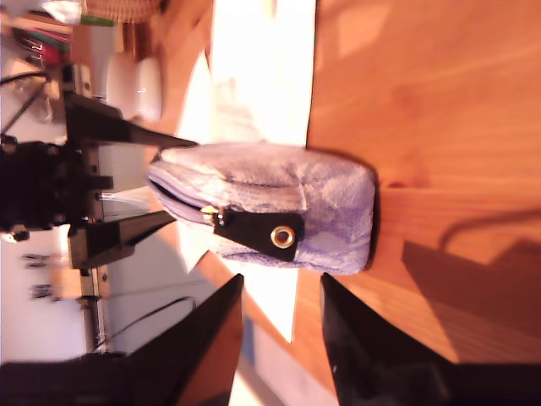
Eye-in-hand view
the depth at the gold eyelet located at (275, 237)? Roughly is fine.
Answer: 16 centimetres.
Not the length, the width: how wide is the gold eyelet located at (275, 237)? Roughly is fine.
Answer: 1 centimetre.
